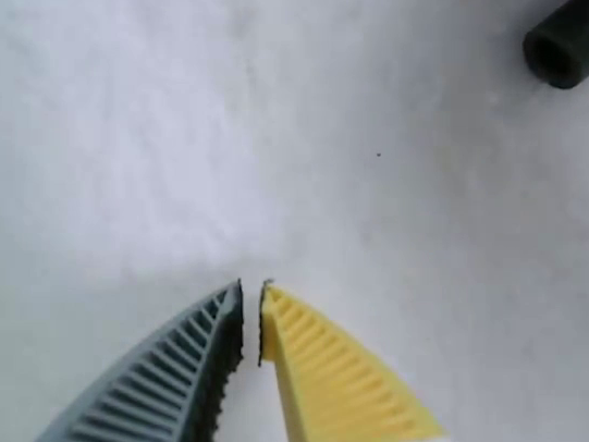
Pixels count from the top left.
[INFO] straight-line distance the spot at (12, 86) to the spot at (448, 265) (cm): 15.6
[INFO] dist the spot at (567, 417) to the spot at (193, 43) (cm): 16.6
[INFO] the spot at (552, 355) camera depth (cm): 15.2
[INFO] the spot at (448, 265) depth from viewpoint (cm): 15.5
